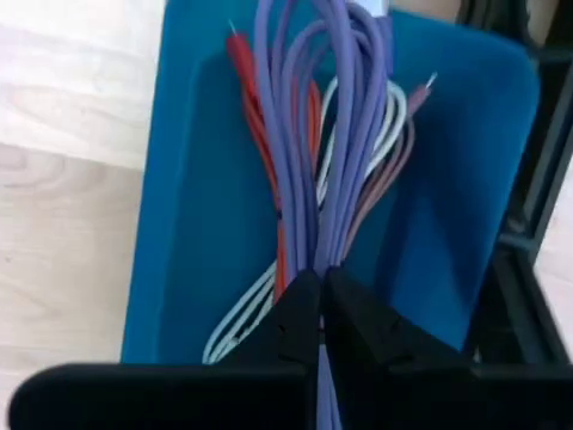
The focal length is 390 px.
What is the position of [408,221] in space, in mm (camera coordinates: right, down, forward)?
(63, 3, 202)

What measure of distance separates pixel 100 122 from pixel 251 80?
0.07 m

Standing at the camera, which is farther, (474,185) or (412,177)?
(412,177)

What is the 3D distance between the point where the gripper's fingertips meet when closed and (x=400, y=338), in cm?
4.5

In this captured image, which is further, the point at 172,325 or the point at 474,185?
the point at 172,325

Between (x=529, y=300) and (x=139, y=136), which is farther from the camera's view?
(x=139, y=136)

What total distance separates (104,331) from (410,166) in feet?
0.58

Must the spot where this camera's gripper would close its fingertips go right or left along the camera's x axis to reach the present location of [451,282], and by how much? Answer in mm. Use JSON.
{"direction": "right", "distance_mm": 62}

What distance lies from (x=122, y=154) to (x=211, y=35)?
6.8 cm

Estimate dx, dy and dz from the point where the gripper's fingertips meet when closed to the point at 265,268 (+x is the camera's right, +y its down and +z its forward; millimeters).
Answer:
(-20, 9, 94)

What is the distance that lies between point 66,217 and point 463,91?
18.8 centimetres

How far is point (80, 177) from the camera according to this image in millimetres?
177

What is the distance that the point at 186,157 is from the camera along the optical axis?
0.18 m

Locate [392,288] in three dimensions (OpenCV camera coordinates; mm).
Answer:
(56, 39, 207)

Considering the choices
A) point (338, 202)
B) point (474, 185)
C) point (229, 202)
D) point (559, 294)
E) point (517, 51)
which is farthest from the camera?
point (559, 294)

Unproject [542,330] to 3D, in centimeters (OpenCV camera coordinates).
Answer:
(9.1, 4.1, 13.8)

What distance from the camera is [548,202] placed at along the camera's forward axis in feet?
0.68

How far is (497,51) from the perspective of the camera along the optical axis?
146 millimetres

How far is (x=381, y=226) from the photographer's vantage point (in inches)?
8.31

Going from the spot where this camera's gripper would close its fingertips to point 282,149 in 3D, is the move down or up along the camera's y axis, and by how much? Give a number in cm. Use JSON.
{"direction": "up", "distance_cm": 3.8}

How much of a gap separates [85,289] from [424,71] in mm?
188

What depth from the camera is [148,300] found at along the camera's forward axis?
189 mm

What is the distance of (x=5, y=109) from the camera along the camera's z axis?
163mm

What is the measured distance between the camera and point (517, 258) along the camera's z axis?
0.15 m

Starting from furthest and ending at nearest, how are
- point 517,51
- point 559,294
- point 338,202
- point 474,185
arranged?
point 559,294
point 474,185
point 517,51
point 338,202

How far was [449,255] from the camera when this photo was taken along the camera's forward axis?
17.2 cm

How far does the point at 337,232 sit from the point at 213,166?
9.7 centimetres
